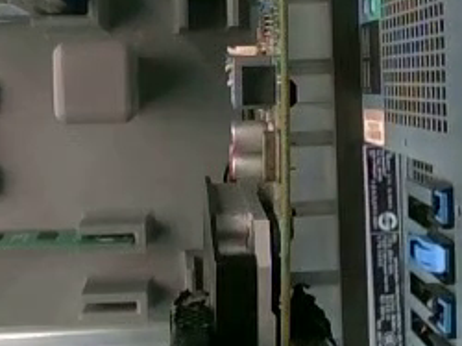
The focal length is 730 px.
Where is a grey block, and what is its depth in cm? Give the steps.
Position in the image: (93, 65)
Edges: (95, 37), (95, 123)
Span in the image = 123 - 37 = 86 px
Physical span: about 3.0 cm
Distance from the camera = focal length * physical span / span in the image = 730 * 3.0 / 86 = 25.5 cm
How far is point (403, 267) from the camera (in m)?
0.393
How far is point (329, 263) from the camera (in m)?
0.409
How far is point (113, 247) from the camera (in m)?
0.376
